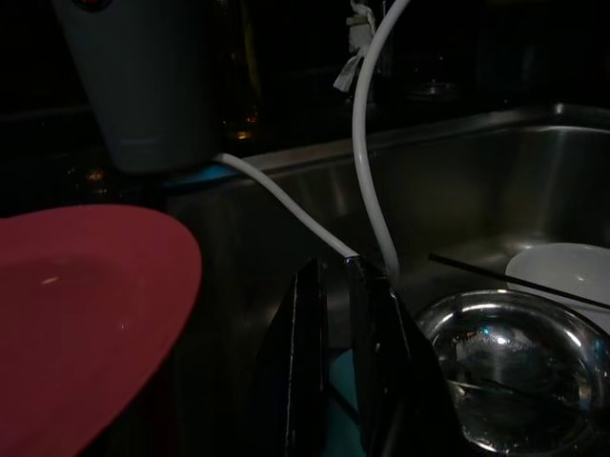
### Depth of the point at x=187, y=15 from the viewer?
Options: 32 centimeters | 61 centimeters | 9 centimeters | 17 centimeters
32 centimeters

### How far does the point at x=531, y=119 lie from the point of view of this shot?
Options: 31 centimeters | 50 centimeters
50 centimeters

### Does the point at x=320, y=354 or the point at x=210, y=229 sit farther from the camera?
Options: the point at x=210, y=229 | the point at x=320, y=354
the point at x=210, y=229

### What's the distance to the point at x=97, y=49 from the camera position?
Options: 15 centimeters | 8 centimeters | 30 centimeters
30 centimeters

